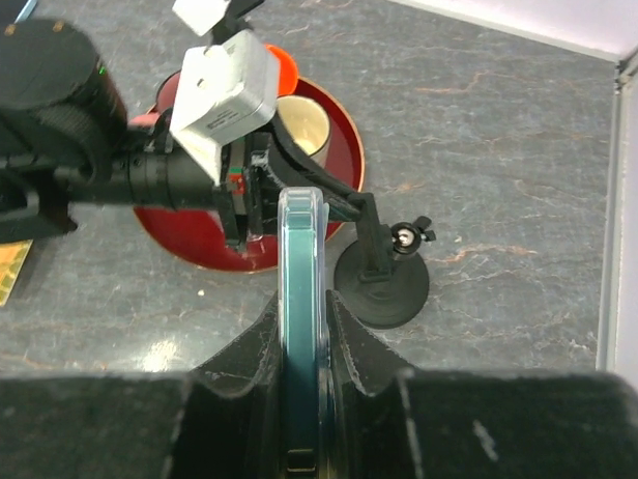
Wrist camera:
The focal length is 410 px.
What distance separates the point at column 480, row 309 from the camera (millimeters)? Answer: Approx. 485 millimeters.
What is the true 3D distance from the white box at column 228, row 89 to the point at column 319, row 36 (millimeters)? Answer: Approx. 517 millimeters.
What depth does the camera see the white box at column 228, row 89 at (millimeters)? Answer: Approx. 179 millimeters.
i need the depth for the point at column 19, row 402
Measure in millimeters. Answer: Approx. 32 millimeters.
Compared with the point at column 319, row 36, is the point at column 599, row 232 farther from the camera? (yes/no) Answer: No.
How far is the point at column 544, row 20 from where the picture was taken (millimeters)? Answer: Approx. 651 millimeters.
